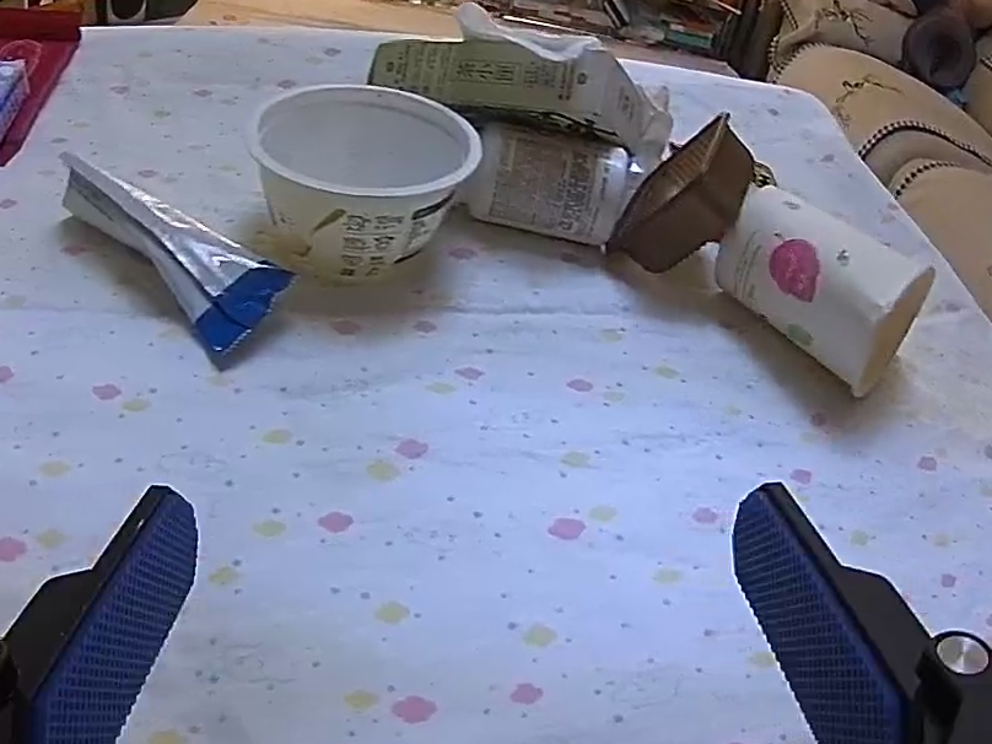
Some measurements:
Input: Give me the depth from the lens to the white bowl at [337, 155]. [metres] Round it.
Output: 0.32 m
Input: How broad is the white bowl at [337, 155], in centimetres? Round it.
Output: 7 cm
